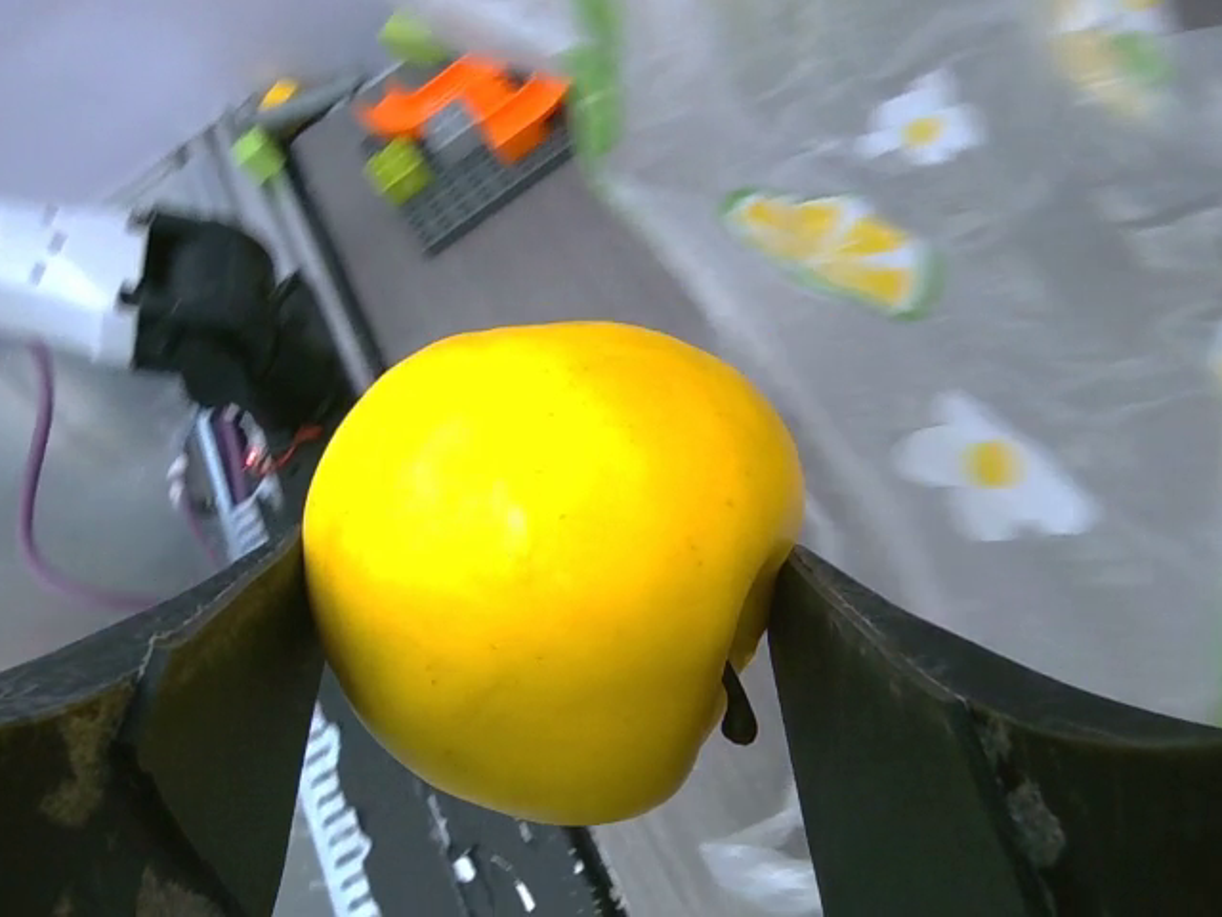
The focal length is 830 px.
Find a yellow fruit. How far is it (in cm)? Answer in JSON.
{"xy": [552, 574], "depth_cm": 9.5}
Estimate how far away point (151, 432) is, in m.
0.583
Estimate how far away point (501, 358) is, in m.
0.115
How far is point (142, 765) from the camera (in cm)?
7.3
